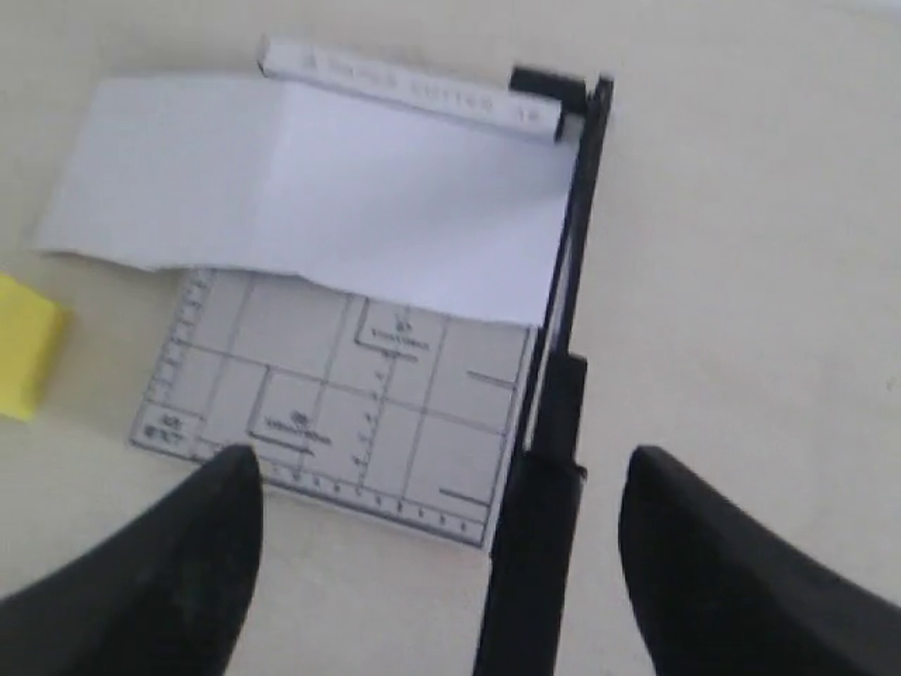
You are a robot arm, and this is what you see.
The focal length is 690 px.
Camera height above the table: 14.8 in
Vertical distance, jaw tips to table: 9.9 in
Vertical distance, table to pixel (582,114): 1.6 in
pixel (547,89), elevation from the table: 1.6 in
